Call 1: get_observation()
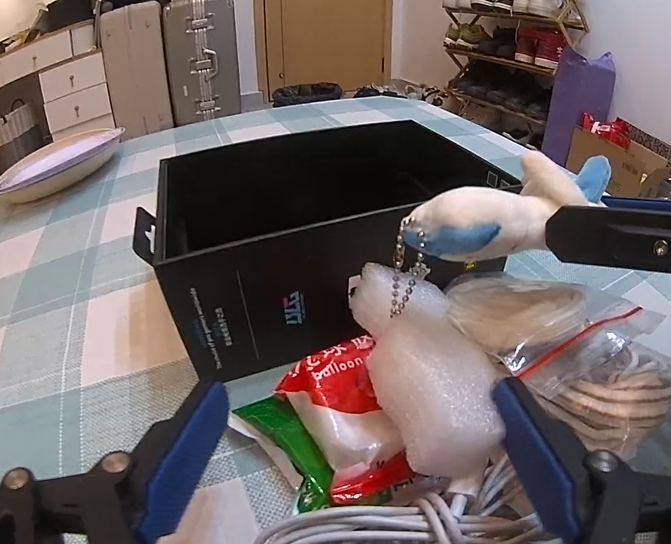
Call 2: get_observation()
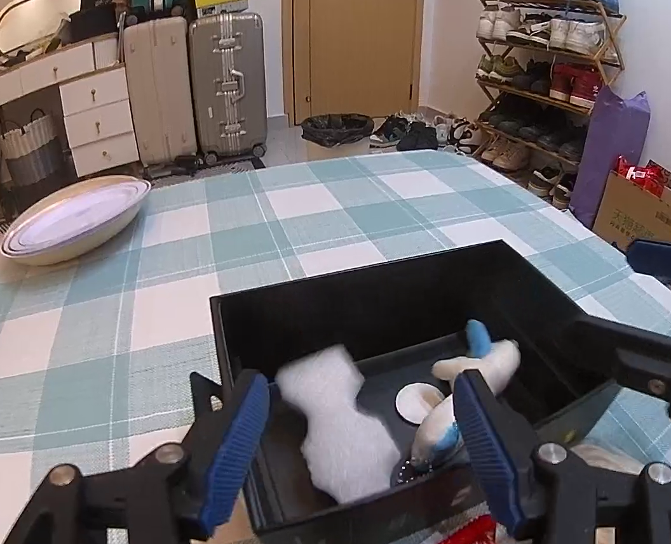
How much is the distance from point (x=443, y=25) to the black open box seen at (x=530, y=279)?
251.4 cm
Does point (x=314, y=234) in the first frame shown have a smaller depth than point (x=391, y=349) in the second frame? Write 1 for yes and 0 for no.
1
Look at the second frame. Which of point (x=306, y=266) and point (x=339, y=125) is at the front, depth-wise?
point (x=306, y=266)
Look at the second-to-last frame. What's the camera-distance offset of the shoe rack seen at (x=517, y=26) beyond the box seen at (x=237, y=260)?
110.6 cm
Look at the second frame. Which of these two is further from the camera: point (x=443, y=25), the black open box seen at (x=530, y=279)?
point (x=443, y=25)
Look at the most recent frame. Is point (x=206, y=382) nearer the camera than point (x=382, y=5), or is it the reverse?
point (x=206, y=382)
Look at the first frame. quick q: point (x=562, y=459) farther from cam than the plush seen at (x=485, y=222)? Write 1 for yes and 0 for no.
0
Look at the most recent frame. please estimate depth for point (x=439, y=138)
192.8 cm
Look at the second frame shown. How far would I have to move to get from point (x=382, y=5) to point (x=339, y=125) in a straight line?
137.3 cm
